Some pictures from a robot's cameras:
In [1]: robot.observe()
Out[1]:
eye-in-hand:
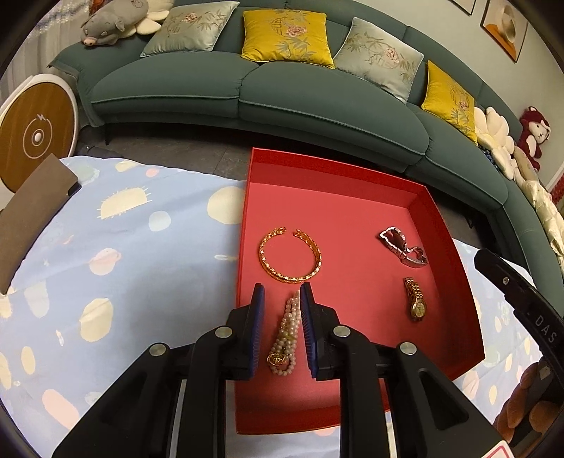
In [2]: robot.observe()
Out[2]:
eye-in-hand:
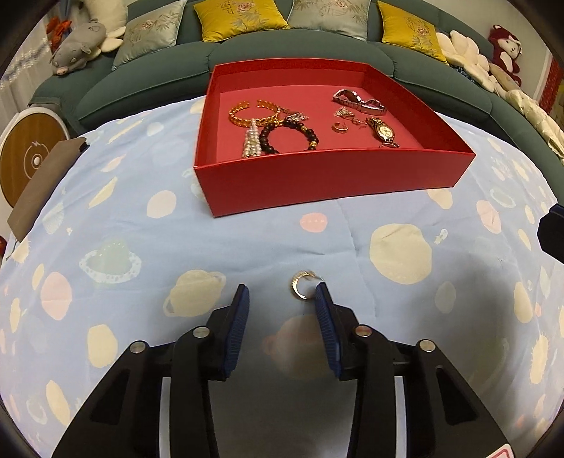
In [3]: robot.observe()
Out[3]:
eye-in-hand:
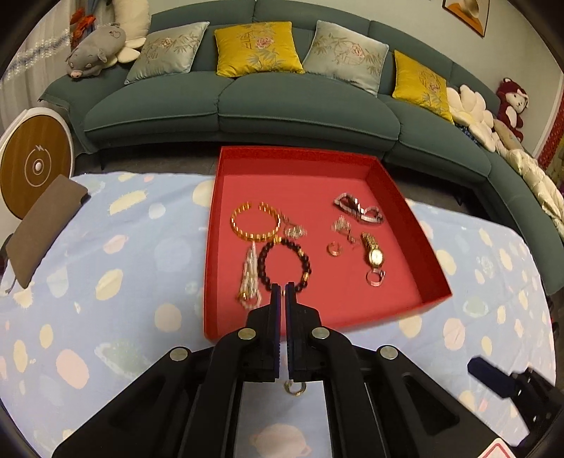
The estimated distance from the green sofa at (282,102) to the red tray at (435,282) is 72 cm.
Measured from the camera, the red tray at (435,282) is 20 cm away.
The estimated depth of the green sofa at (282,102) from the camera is 66 cm.
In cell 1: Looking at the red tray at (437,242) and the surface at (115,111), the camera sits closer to the red tray at (437,242).
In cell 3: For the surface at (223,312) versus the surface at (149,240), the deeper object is the surface at (149,240).
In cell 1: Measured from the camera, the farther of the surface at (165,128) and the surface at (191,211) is the surface at (165,128).
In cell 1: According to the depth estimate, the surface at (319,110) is 60 cm from the camera.
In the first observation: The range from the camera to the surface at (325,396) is 14 cm.
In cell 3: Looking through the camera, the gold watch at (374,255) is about 24 cm away.
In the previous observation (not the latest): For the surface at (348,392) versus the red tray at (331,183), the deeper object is the red tray at (331,183).
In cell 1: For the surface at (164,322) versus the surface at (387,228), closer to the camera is the surface at (164,322).
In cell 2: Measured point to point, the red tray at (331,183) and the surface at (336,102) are 19 cm apart.
